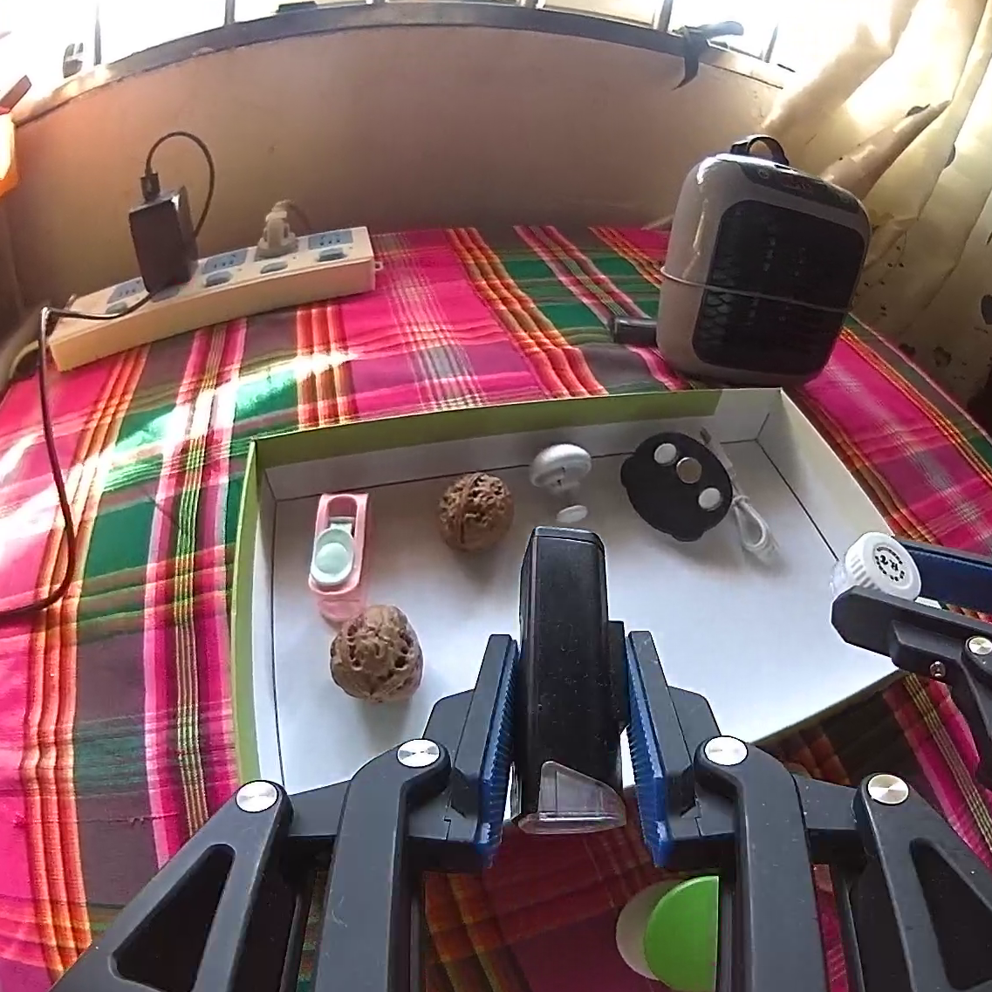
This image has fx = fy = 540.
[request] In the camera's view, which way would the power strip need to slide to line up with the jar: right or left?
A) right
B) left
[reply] A)
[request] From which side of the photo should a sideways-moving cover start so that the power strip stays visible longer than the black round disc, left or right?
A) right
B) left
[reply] A)
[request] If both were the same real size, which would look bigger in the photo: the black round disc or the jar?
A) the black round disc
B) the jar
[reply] B)
